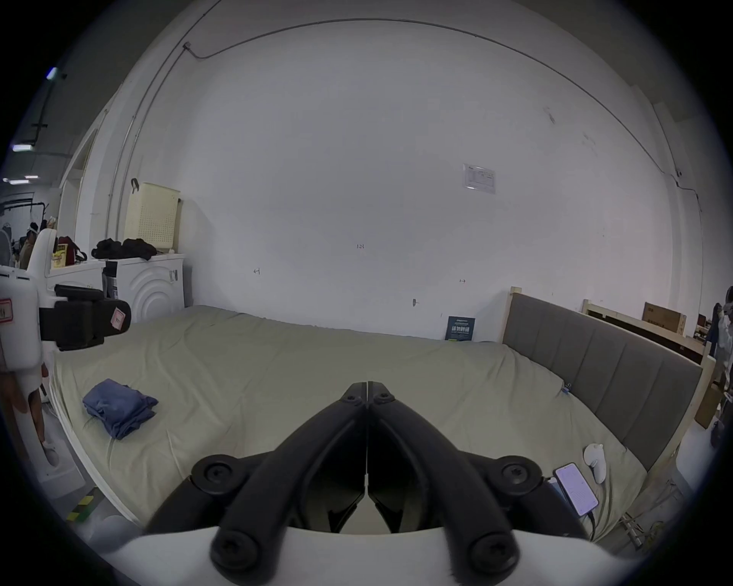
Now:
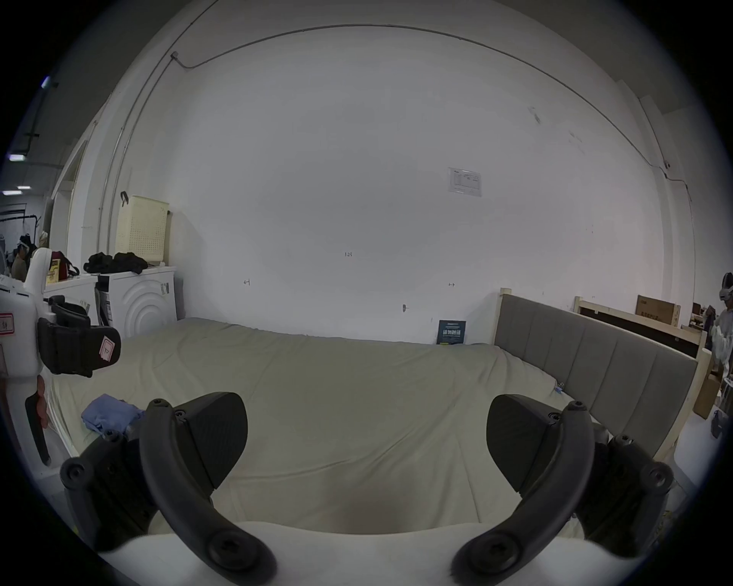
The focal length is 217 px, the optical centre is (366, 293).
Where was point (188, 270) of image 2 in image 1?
[197, 258]
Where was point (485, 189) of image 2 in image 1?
[499, 187]
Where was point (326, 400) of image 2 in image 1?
[335, 390]
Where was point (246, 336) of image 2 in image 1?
[254, 325]
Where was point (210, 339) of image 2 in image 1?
[218, 327]
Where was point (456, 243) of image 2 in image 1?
[468, 240]
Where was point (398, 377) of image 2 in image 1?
[407, 370]
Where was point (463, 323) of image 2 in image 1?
[472, 320]
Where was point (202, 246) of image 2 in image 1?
[212, 234]
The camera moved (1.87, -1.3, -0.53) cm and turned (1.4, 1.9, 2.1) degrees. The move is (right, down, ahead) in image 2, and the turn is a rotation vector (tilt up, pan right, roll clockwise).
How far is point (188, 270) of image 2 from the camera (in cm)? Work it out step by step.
Match in image 1: (197, 258)
Lens distortion: too large to triangulate
Depth by eye ≈ 123.5 cm
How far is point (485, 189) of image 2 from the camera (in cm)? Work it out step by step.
Match in image 1: (499, 187)
Lens distortion: too large to triangulate
Depth by eye ≈ 112.2 cm
